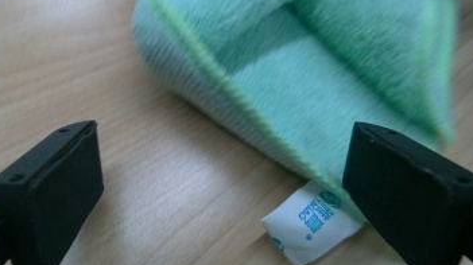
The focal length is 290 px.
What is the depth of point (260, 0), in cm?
11.4
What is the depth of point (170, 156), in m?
0.114
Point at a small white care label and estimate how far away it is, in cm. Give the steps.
Position in the image: (310, 223)
Opposite edges: (281, 248), (340, 199)
Apparent size = √((340 - 281)² + (248 - 199)²) = 77 px
True size ≈ 2.6 cm
Distance from the camera = focal length × true size / apparent size = 290 × 2.6 / 77 = 9.8 cm
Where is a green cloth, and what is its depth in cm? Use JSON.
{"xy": [298, 55], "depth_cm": 13.0}
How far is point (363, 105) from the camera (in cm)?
12.1
